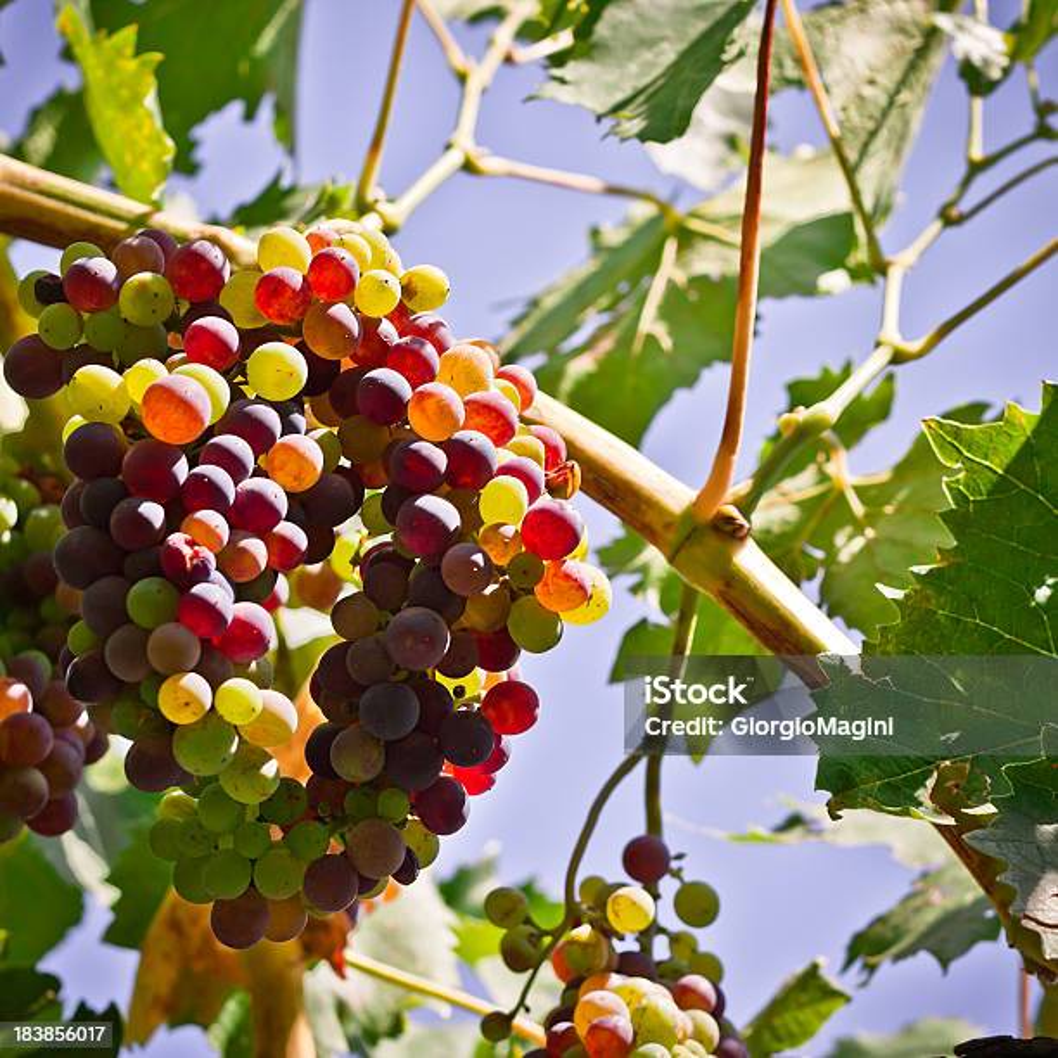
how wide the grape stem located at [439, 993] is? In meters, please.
0.005

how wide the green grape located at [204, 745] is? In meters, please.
0.015

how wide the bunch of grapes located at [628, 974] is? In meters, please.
0.078

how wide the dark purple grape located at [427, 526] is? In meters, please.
0.015

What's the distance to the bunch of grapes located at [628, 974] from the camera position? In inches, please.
25.8

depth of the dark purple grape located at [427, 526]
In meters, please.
0.558

